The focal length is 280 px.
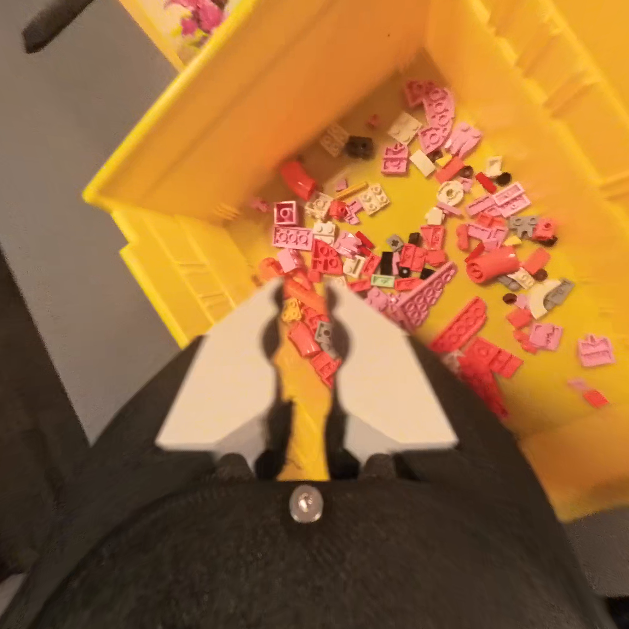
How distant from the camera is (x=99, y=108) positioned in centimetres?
24.4

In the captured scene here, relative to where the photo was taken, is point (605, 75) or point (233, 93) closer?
point (605, 75)

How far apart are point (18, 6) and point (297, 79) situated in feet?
1.03

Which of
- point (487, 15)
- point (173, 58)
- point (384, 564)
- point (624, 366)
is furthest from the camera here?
point (624, 366)

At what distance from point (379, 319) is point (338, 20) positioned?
14.5 centimetres

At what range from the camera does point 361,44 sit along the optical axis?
153 mm

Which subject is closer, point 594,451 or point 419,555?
point 419,555

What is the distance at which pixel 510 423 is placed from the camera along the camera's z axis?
207 millimetres

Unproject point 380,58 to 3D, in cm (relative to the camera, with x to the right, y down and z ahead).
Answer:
(3.9, -15.2, 16.9)

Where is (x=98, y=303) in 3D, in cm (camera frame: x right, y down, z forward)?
(-21.5, -1.1, 27.9)

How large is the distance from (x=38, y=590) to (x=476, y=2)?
0.24 metres

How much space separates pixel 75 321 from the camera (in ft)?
0.95

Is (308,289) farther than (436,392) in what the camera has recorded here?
Yes

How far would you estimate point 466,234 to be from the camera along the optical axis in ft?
0.61

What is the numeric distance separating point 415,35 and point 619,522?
0.35 m

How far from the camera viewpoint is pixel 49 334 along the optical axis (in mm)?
301

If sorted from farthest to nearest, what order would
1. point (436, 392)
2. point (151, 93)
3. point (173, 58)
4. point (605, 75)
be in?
point (151, 93), point (173, 58), point (605, 75), point (436, 392)

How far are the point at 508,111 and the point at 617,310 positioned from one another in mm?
130

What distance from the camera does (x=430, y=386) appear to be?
0.257 feet

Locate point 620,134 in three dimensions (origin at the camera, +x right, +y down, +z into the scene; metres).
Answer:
(0.119, -0.070, 0.113)

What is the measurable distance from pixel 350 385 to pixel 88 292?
1.027 ft

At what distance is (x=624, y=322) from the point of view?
17.1 centimetres

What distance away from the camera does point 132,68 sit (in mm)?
231
